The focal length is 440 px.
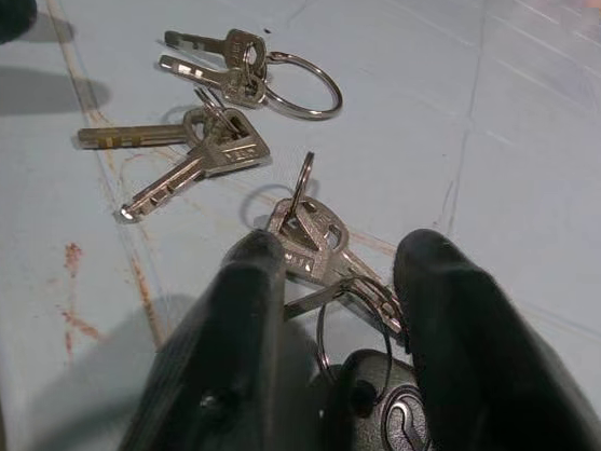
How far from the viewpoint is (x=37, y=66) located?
0.452 ft

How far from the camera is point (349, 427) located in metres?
0.098

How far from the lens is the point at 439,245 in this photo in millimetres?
102

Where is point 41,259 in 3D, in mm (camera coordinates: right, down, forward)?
(-62, 8, 106)

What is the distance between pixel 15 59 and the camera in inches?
5.34

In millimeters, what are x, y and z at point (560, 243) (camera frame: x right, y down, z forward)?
(115, 8, 193)

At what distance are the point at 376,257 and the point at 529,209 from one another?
9.7 centimetres

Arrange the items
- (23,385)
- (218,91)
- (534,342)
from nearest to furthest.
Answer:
(534,342)
(23,385)
(218,91)

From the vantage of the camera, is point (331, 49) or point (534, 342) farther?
point (331, 49)

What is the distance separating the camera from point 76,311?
0.336ft

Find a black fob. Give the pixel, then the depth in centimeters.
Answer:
[386, 432], 9.8 centimeters

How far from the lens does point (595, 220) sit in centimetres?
21.9

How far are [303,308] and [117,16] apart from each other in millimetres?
132

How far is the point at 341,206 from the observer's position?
0.502ft

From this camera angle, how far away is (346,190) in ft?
0.521

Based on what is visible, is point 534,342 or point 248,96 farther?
point 248,96

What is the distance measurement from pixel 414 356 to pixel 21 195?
0.104 meters

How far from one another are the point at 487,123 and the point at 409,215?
105mm
